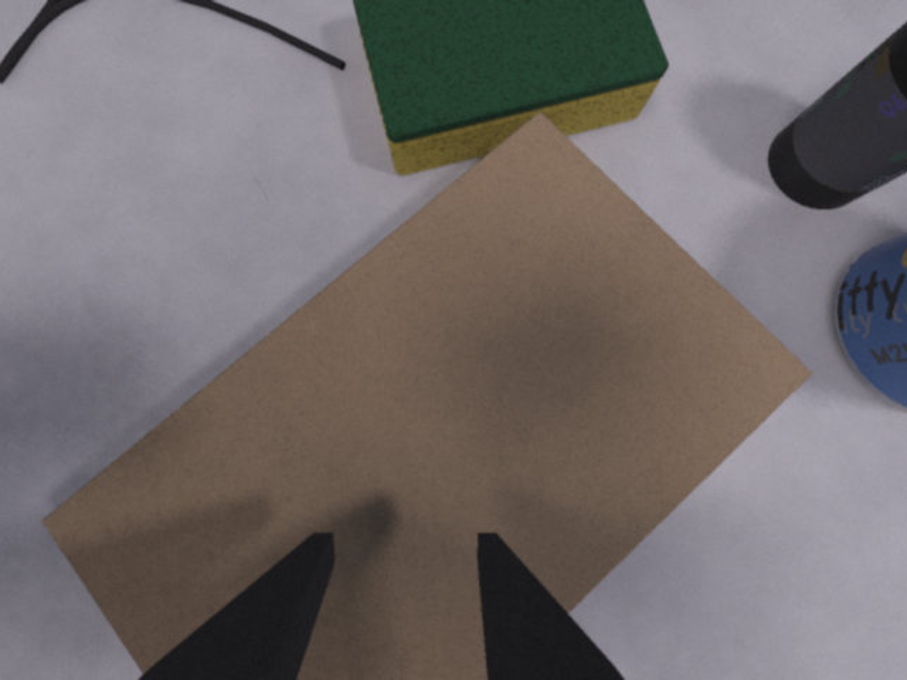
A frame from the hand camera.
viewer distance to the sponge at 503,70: 17.4 cm.
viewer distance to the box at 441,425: 14.2 cm.
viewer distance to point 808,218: 19.3 cm.
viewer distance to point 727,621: 16.6 cm.
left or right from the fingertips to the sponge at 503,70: Right.
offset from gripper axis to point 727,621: 11.4 cm right, 7.1 cm down.
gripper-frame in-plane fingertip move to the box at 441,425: 0.7 cm right, 1.0 cm up.
